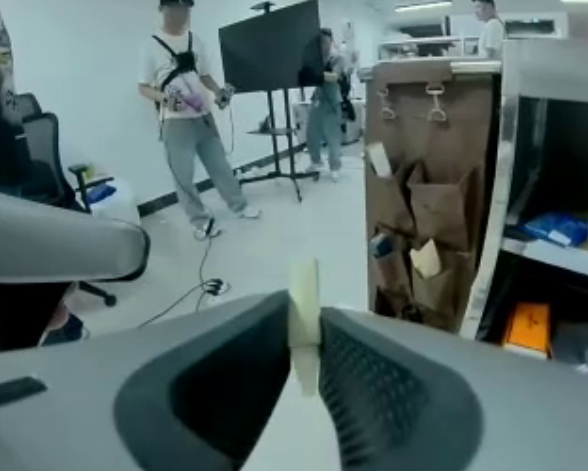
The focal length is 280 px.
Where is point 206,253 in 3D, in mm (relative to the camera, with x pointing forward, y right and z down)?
(1857, -570, 128)

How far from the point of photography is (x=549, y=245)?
0.358 metres

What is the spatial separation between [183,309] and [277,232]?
0.836 meters

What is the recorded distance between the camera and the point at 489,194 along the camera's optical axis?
42.7cm

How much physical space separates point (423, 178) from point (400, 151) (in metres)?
0.067

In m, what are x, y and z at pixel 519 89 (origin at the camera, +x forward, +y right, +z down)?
(0.278, 0.300, -0.176)

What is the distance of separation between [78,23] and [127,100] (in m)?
0.739

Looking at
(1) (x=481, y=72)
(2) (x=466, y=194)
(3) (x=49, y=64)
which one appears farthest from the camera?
(3) (x=49, y=64)

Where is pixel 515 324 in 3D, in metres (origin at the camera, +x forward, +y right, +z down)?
(0.498, 0.439, 0.204)

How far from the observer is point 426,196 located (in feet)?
1.456

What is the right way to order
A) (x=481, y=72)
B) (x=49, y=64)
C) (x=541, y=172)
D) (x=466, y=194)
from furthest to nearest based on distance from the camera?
(x=49, y=64) > (x=541, y=172) > (x=466, y=194) > (x=481, y=72)

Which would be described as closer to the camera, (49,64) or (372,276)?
(372,276)

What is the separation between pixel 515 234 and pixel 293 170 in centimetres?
241.2

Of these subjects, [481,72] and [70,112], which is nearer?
[481,72]

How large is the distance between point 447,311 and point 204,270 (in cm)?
140.1

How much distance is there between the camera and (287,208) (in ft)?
7.660

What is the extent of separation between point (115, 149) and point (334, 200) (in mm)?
1877

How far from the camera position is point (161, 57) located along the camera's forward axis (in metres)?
1.400

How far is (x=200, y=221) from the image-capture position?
207.1 cm

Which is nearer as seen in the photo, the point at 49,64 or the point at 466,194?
the point at 466,194

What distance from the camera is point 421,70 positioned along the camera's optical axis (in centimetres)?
37.4

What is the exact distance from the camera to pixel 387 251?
58.4cm

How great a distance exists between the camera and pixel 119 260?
116 millimetres
